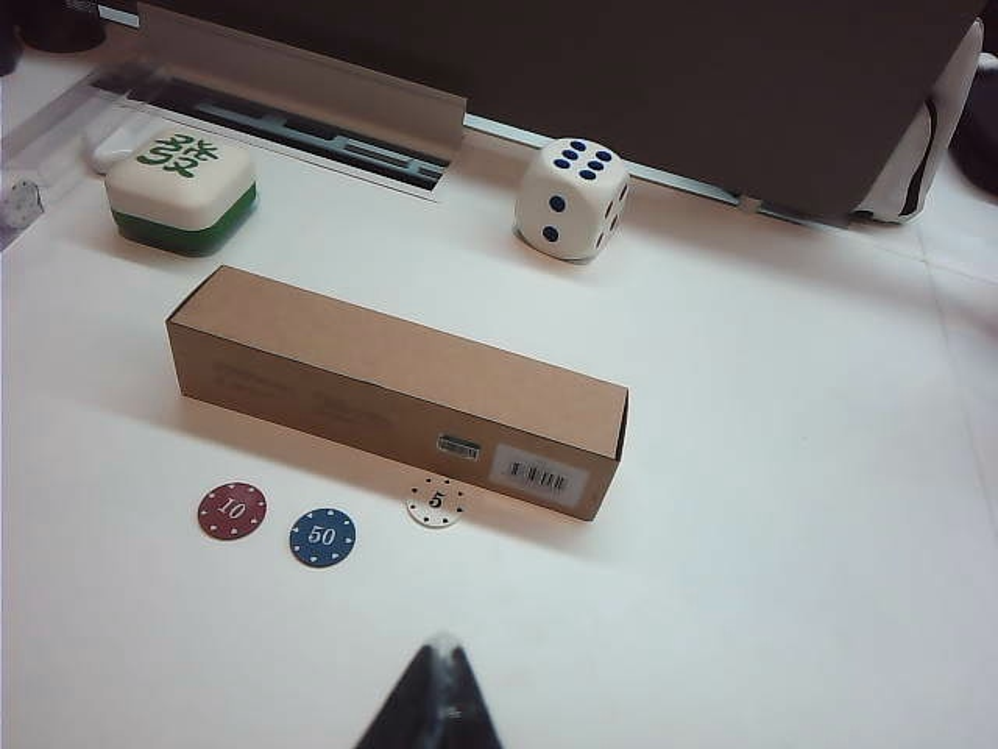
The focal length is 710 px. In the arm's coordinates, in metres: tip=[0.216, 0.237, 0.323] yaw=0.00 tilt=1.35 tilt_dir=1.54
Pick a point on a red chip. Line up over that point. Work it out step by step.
Red chip: pixel (234, 507)
Going straight down, the gripper lands: below the image
Error right in the image ≈ -0.123 m
Error up in the image ≈ 0.206 m
Image right, in the arm's axes = (cos(yaw), sin(yaw)) = (cos(0.00), sin(0.00)) = (1.000, 0.000)
Image up, in the arm's axes = (-sin(yaw), cos(yaw)) = (0.000, 1.000)
Move = error right × image right + error up × image up = -0.123 × (1.000, 0.000) + 0.206 × (0.000, 1.000) = (-0.123, 0.206) m
New position = tip + move = (0.216, 0.237) + (-0.123, 0.206) = (0.093, 0.443) m
Distance to move = √((-0.123)² + 0.206²) = 0.240 m
Lined up before moving (within 0.02 m)? 0.240 ≥ 0.02, so no
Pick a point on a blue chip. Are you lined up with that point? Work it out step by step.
Blue chip: pixel (323, 534)
Going straight down, the gripper lands: below the image
Error right in the image ≈ -0.067 m
Error up in the image ≈ 0.195 m
Image right, in the arm's axes = (cos(yaw), sin(yaw)) = (cos(0.00), sin(0.00)) = (1.000, 0.000)
Image up, in the arm's axes = (-sin(yaw), cos(yaw)) = (0.000, 1.000)
Move = error right × image right + error up × image up = -0.067 × (1.000, 0.000) + 0.195 × (0.000, 1.000) = (-0.067, 0.195) m
New position = tip + move = (0.216, 0.237) + (-0.067, 0.195) = (0.149, 0.432) m
Distance to move = √((-0.067)² + 0.195²) = 0.206 m
Lined up (within 0.02 m)? 0.206 ≥ 0.02, so no
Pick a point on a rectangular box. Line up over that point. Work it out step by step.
Rectangular box: pixel (462, 409)
Going straight down, the gripper lands: below the image
Error right in the image ≈ 0.008 m
Error up in the image ≈ 0.250 m
Image right, in the arm's axes = (cos(yaw), sin(yaw)) = (cos(0.00), sin(0.00)) = (1.000, 0.000)
Image up, in the arm's axes = (-sin(yaw), cos(yaw)) = (0.000, 1.000)
Move = error right × image right + error up × image up = 0.008 × (1.000, 0.000) + 0.250 × (0.000, 1.000) = (0.008, 0.250) m
New position = tip + move = (0.216, 0.237) + (0.008, 0.250) = (0.224, 0.487) m
Distance to move = √(0.008² + 0.250²) = 0.250 m
Lined up before moving (within 0.02 m)? 0.250 ≥ 0.02, so no
